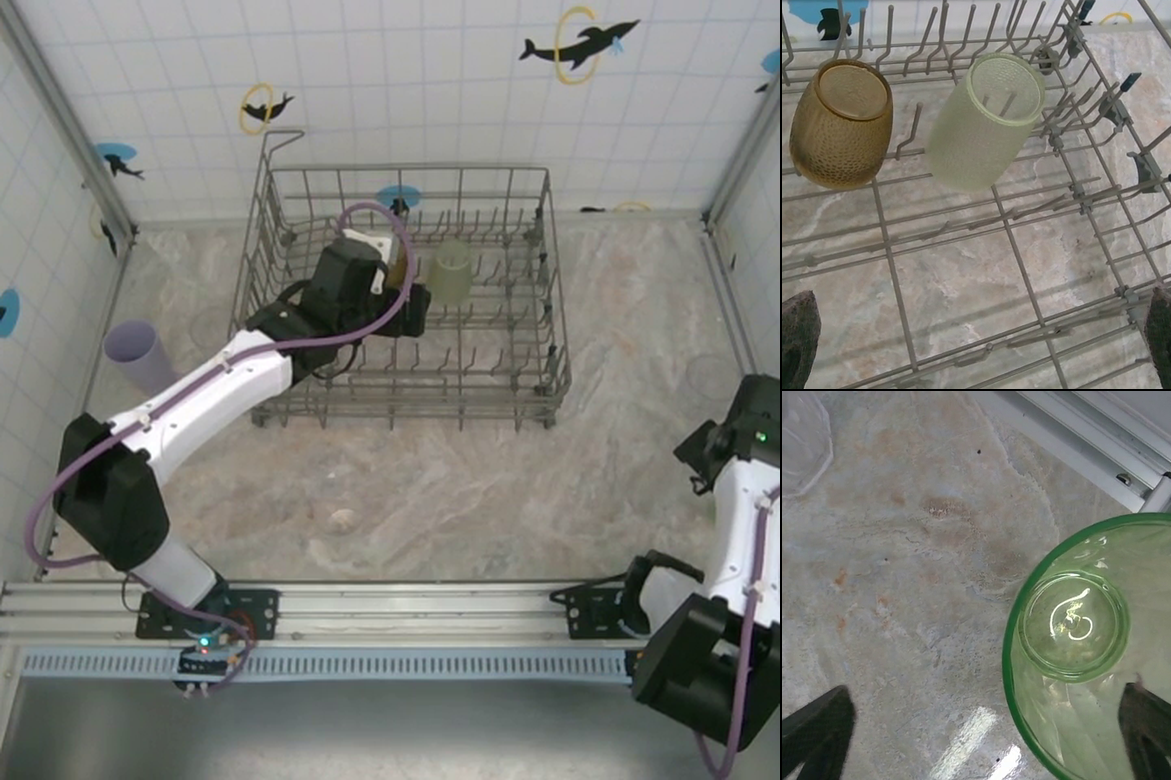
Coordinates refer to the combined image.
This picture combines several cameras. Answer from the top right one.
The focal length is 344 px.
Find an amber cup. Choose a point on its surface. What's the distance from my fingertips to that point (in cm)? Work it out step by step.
Where the fingertips would meet: at (984, 309), depth ≈ 9.6 cm
Amber cup: at (840, 124), depth ≈ 21.3 cm
Forward = object depth - fingertip depth = 21.3 - 9.6 = 11.7 cm
Right of the fingertips ≈ -8.8 cm
Down from the fingertips ≈ -7.5 cm
Total distance = √(forward² + right² + down²) = √(11.7² + (-8.8)² + (-7.5)²) = 16.4 cm
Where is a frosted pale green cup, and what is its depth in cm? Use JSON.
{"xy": [985, 120], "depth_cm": 22.9}
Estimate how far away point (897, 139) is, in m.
0.379
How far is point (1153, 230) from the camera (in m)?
0.397
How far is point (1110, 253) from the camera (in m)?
0.371
